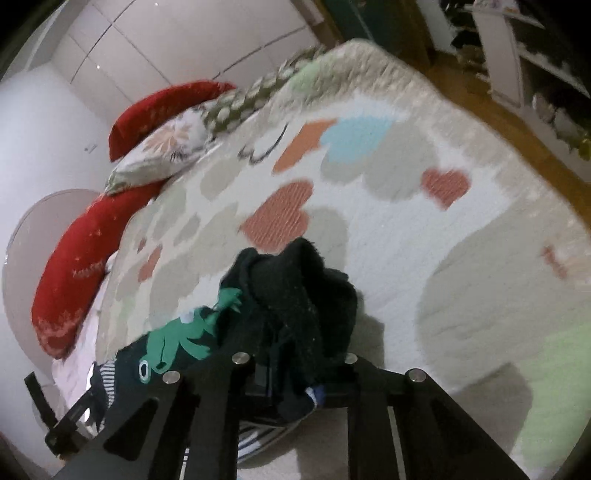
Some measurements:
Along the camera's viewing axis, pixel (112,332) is 34.1 cm out.
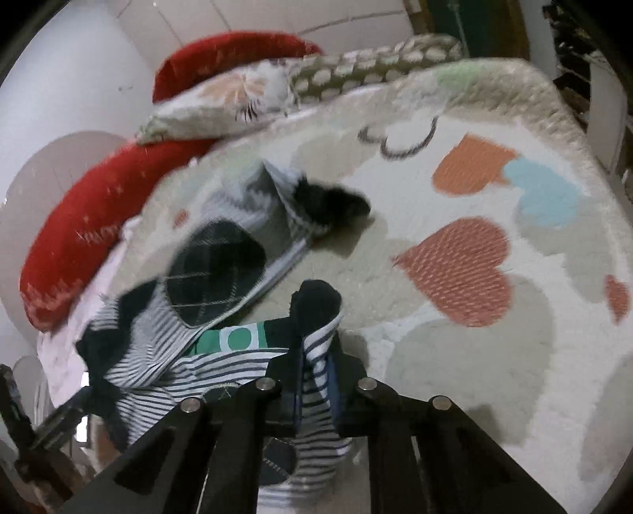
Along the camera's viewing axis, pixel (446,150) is 21.3 cm out.
